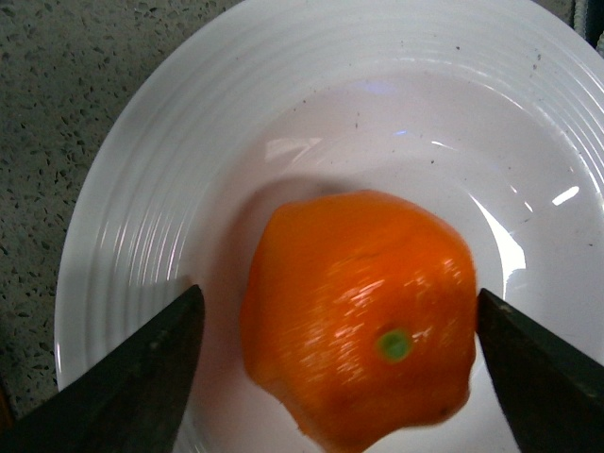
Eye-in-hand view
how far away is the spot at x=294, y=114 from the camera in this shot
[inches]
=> 4.6 in
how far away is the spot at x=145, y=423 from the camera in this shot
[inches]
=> 2.8 in
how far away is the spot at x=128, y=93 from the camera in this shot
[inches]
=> 5.2 in
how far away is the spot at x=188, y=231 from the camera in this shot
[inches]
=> 4.2 in
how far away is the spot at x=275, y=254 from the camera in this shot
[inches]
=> 3.7 in
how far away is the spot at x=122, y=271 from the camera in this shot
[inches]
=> 3.9 in
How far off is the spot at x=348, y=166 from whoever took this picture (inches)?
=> 5.3 in
